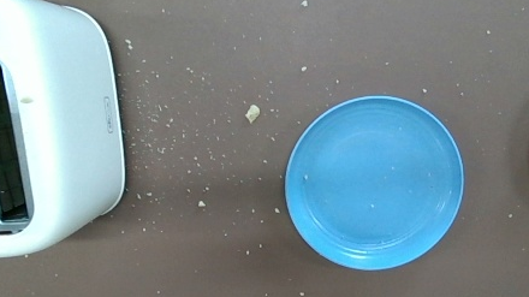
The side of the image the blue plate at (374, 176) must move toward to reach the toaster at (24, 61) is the left.
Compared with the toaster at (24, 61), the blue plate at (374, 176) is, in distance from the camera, farther.
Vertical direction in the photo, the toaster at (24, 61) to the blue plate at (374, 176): down.
